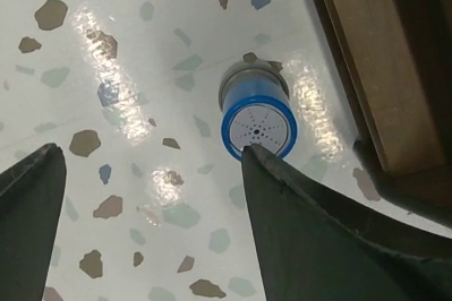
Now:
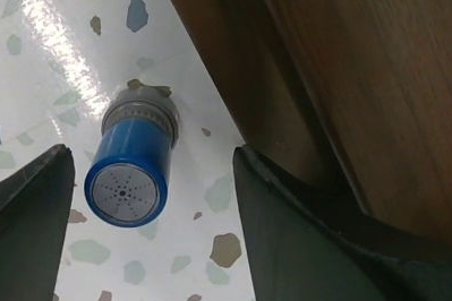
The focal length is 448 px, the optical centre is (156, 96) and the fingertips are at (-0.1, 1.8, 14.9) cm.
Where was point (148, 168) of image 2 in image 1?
[283, 111]
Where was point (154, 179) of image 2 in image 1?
[287, 121]
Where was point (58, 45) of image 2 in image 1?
[186, 15]
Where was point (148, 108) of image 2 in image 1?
[267, 74]
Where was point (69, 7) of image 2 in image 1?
out of view
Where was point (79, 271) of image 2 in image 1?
[167, 232]
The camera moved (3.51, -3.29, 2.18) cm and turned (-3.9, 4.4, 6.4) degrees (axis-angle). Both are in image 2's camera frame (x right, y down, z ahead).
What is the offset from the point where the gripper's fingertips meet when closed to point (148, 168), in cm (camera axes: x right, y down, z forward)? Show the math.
Same point in image 1: (283, 111)
Lens distortion: small
With the camera's turn undone = (283, 111) rotated by (3.9, -4.4, -6.4) degrees = (246, 68)
Disparity in y = 68 − 168 = -100 px
Pixels from centre = 68 − 96 = -28 px
Depth = (focal length × move down − pixels from centre × move ahead) / disparity = (448 × (-3.29) − (-28) × 2.18) / (-100) = (-1473.92 − (-61.04)) / (-100) = -1412.88 / (-100) = 14.1 cm
Right of the camera = (x − centre x) × depth / focal length = (148 − 156) × 14.1 / 448 = -0.3 cm
Down from the camera = (y − centre y) × depth / focal length = (168 − 96) × 14.1 / 448 = 2.3 cm
From the fingertips = (right, down, depth) − fingertips = (-0.3, 2.3, 14.1) − (-0.1, 1.8, 14.9) = (-0.2, 0.5, -0.8) cm
Would the fingertips close on that exact spot? yes
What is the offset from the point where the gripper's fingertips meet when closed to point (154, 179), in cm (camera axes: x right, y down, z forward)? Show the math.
Same point in image 1: (287, 121)
Lens distortion: small
With the camera's turn undone = (287, 121) rotated by (3.9, -4.4, -6.4) degrees = (251, 78)
Disparity in y = 78 − 179 = -101 px
Pixels from centre = 78 − 96 = -18 px
Depth = (focal length × move down − pixels from centre × move ahead) / disparity = (448 × (-3.29) − (-18) × 2.18) / (-101) = (-1473.92 − (-39.24)) / (-101) = -1434.68 / (-101) = 14.2 cm
Right of the camera = (x − centre x) × depth / focal length = (154 − 156) × 14.2 / 448 = -0.1 cm
Down from the camera = (y − centre y) × depth / focal length = (179 − 96) × 14.2 / 448 = 2.6 cm
From the fingertips = (right, down, depth) − fingertips = (-0.1, 2.6, 14.2) − (-0.1, 1.8, 14.9) = (0.0, 0.8, -0.7) cm
Would the fingertips close on that exact spot? yes
